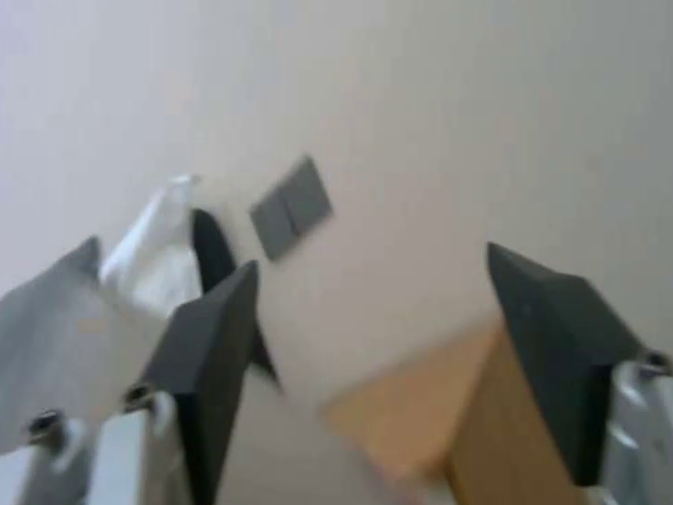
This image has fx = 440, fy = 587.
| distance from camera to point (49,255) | 129.8 cm |
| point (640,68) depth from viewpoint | 56.1 cm |
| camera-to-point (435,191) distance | 72.6 cm |
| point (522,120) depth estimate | 64.2 cm |
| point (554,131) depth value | 62.3 cm |
